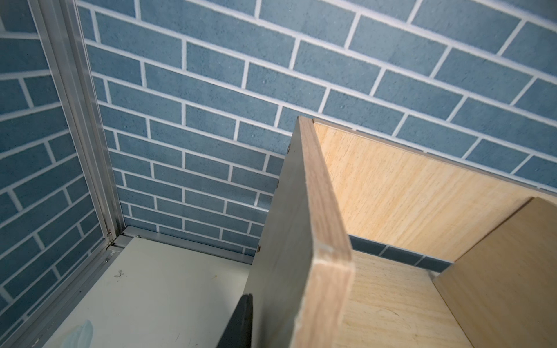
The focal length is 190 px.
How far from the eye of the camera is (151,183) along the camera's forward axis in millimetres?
407

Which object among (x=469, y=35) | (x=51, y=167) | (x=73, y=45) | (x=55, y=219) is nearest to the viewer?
(x=469, y=35)

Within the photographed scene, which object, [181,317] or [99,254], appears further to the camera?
[99,254]

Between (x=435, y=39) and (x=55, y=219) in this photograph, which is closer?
(x=435, y=39)

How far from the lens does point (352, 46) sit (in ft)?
0.857

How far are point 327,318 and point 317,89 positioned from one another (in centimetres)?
29.5

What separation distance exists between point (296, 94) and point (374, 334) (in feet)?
0.923

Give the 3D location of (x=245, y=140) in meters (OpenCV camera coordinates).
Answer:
(-0.050, -0.066, 0.341)

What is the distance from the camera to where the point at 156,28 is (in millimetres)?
268

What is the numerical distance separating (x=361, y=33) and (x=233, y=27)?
0.168 meters

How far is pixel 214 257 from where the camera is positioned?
0.451 meters

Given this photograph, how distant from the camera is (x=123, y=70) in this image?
0.986 ft

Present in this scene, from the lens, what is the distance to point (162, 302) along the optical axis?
1.169ft

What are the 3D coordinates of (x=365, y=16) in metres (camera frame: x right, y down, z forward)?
(0.115, -0.193, 0.244)

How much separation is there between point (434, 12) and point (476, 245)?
255 millimetres

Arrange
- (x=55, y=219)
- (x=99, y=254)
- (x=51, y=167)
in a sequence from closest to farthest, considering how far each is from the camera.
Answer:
(x=51, y=167)
(x=55, y=219)
(x=99, y=254)

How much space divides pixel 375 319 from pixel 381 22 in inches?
12.31

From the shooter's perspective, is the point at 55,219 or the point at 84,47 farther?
the point at 55,219

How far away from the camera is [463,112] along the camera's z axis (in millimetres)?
289

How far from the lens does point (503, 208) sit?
0.167 m

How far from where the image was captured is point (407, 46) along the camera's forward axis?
256 millimetres

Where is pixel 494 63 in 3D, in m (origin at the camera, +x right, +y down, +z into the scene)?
(0.289, -0.145, 0.256)
